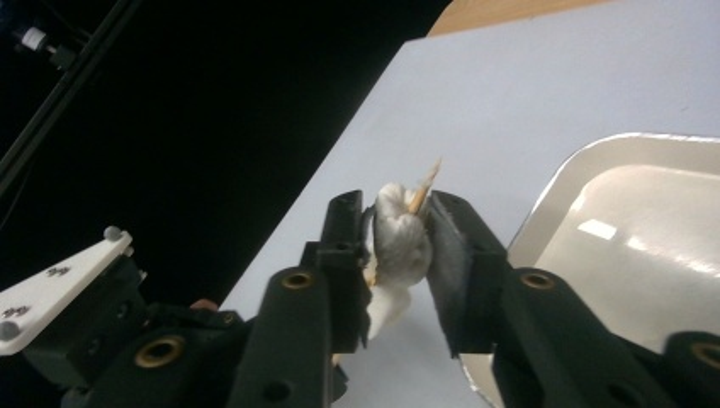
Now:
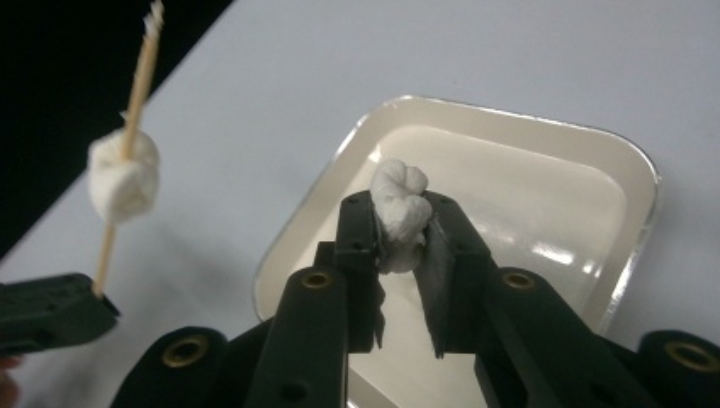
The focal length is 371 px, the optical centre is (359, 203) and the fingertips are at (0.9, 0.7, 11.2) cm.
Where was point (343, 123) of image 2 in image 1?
[543, 173]
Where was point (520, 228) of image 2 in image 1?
out of view
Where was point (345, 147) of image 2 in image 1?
[544, 197]
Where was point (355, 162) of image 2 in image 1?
[557, 212]
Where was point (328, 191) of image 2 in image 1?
[529, 246]
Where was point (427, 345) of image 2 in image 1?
out of view
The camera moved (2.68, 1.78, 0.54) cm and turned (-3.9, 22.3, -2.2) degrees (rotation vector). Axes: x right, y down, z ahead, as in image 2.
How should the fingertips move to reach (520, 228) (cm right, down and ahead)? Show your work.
Same point in image 1: out of view, so can't triangulate
Estimated depth ≈ 16.9 cm
Right of the camera = (x - centre x) · depth / focal length = (520 - 359) · 16.9 / 371 = 7.3 cm
Down from the camera = (y - centre y) · depth / focal length = (228 - 203) · 16.9 / 371 = 1.1 cm
From the fingertips = (right, down, depth) - fingertips = (7.3, 1.1, 16.9) - (0.9, 0.7, 11.2) = (6.4, 0.4, 5.7) cm
Would closing now pinch that exact spot? no
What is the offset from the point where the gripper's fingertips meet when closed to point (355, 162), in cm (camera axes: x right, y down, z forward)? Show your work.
Same point in image 1: (557, 212)
Lens distortion: small
Corrected for the turn = (557, 212) rotated by (3.9, -22.3, 2.2) degrees = (397, 191)
Parallax in x = 397 - 355 = 42 px
Pixels from centre = 397 - 359 = 38 px
Depth = (focal length · move right - pixels from centre · move ahead) / parallax = (371 · 2.68 - 38 · 0.54) / 42 = (994.28 - 20.52) / 42 = 973.76 / 42 = 23.2 cm
Right of the camera = (x - centre x) · depth / focal length = (355 - 359) · 23.2 / 371 = -0.3 cm
Down from the camera = (y - centre y) · depth / focal length = (162 - 203) · 23.2 / 371 = -2.6 cm
From the fingertips = (right, down, depth) - fingertips = (-0.3, -2.6, 23.2) - (0.9, 0.7, 11.2) = (-1.2, -3.3, 12.0) cm
Would closing now pinch that exact spot? no
